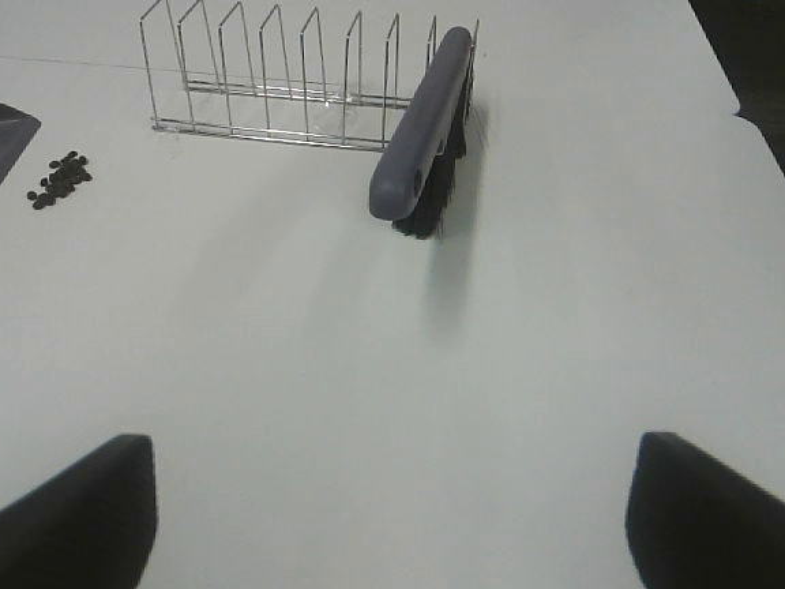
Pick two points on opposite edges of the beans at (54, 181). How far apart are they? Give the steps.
Physical span ≈ 6.3 cm
Endpoints: (30, 199), (87, 159)
Span in the image = √((87 - 30)² + (199 - 159)²) = 70 px
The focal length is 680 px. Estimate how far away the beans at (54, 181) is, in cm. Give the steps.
Depth = focal length · physical span / span in the image = 680 · 6.3 / 70 = 61.2 cm
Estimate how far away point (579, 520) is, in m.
0.395
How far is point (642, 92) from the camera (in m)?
0.741
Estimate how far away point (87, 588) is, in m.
0.096
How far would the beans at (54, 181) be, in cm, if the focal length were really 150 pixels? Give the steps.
Depth = focal length · physical span / span in the image = 150 · 6.3 / 70 = 13.5 cm
